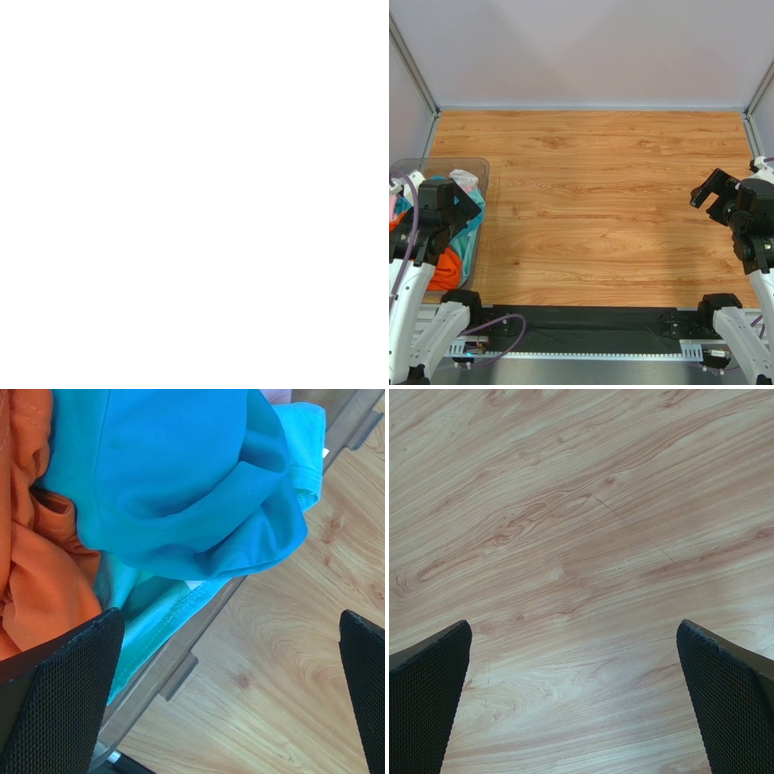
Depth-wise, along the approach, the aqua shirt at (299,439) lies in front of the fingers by 14.0 centimeters.
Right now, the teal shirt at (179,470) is 8.5 centimeters from the gripper tips.
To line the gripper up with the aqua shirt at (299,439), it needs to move 4.3 centimeters to the right.
